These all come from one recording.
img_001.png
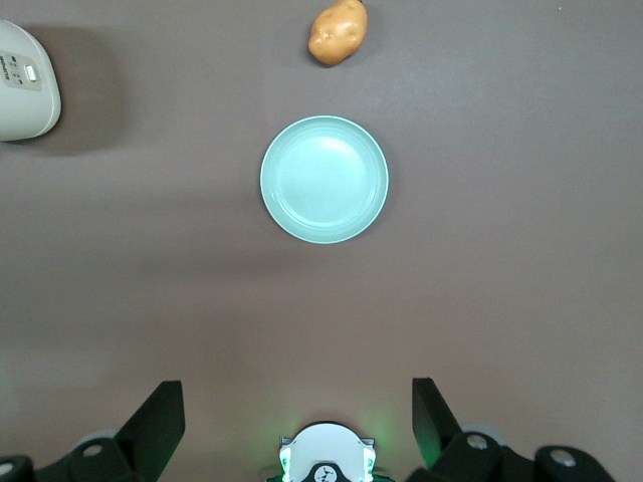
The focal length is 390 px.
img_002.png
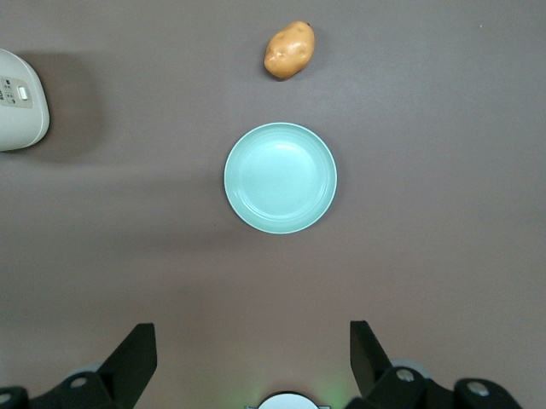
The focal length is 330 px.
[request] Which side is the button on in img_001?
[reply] Left.
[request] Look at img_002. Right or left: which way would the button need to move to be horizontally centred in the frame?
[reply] Right.
